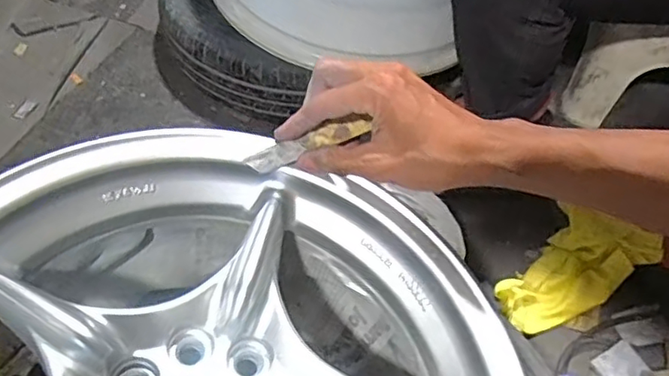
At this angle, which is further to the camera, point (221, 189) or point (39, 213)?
point (221, 189)

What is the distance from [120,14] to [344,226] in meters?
0.847

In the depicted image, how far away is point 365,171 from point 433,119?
58 millimetres

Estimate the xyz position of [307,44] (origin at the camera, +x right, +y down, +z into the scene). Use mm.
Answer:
(-38, -203, 826)

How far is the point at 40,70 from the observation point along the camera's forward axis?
999 millimetres

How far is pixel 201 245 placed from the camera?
493mm

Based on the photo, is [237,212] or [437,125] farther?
[237,212]

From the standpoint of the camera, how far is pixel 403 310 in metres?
0.444

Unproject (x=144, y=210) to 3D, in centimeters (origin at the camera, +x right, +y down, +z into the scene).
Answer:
(-14.4, 1.7, 44.2)

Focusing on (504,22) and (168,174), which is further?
(504,22)

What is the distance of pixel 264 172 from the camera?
0.438 meters

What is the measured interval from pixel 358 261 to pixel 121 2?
2.904 ft

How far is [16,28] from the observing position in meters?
1.064

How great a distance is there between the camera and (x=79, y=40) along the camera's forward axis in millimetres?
1051

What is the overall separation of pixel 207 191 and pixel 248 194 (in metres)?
0.031

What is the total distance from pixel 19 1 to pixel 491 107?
0.906m

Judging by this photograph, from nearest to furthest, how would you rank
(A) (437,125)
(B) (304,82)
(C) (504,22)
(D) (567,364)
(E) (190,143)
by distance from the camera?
(A) (437,125), (E) (190,143), (C) (504,22), (D) (567,364), (B) (304,82)

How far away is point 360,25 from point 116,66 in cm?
47.2

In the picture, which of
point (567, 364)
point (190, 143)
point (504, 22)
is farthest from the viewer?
point (567, 364)

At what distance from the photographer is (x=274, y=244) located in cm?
42.7

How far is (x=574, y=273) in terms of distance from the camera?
77.3cm

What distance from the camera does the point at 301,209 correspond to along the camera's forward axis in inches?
17.90

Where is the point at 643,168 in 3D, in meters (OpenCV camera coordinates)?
(0.182, -0.011, 0.344)
